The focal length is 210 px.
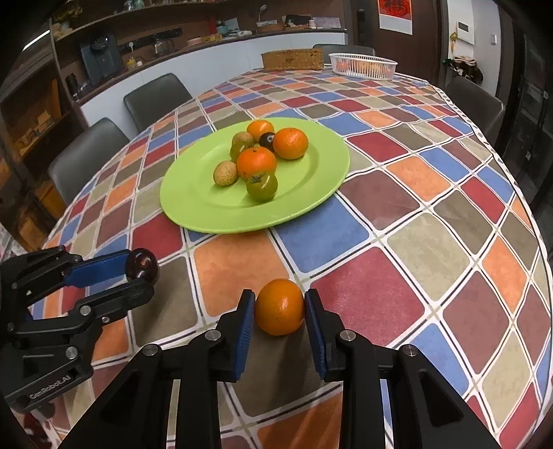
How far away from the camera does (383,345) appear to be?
0.115 meters

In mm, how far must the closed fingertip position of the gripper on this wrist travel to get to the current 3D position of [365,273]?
65

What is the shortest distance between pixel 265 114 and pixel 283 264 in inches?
12.33

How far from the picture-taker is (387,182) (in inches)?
7.93

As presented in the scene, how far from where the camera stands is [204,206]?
7.75 inches

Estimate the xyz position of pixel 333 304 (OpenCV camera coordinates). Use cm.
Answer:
(3.6, 4.5, 13.7)

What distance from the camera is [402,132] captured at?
27.1 centimetres

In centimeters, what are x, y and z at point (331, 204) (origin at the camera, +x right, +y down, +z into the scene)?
(4.8, -3.0, 19.1)

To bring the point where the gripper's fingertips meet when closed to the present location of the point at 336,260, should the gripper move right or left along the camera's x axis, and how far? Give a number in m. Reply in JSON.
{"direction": "right", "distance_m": 0.042}

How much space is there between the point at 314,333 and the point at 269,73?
93.5cm

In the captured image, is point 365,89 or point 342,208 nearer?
point 342,208

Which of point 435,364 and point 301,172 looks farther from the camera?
point 301,172

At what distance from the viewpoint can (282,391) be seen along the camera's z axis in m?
0.106

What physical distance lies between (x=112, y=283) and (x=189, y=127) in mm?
354

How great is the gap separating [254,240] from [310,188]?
0.067 meters

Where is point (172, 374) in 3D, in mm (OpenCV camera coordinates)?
(-42, 53, 63)

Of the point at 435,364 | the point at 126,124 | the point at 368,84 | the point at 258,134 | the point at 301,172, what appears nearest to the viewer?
the point at 435,364

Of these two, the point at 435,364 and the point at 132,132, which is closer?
the point at 435,364

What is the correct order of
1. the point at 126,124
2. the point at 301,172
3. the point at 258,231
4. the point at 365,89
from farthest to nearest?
the point at 126,124 → the point at 365,89 → the point at 301,172 → the point at 258,231

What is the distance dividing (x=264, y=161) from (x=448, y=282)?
19.8 centimetres

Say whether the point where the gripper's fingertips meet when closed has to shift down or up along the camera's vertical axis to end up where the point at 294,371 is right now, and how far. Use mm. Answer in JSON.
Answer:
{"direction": "down", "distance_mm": 46}

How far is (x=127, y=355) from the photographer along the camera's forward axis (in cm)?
12.4

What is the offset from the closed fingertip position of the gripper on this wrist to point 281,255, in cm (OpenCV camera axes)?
(0.0, -2.3, 3.6)

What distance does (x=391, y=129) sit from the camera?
276 millimetres

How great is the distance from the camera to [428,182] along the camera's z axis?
0.196 metres

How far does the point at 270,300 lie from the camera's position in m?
0.116

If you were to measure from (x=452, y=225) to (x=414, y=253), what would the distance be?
0.065 m
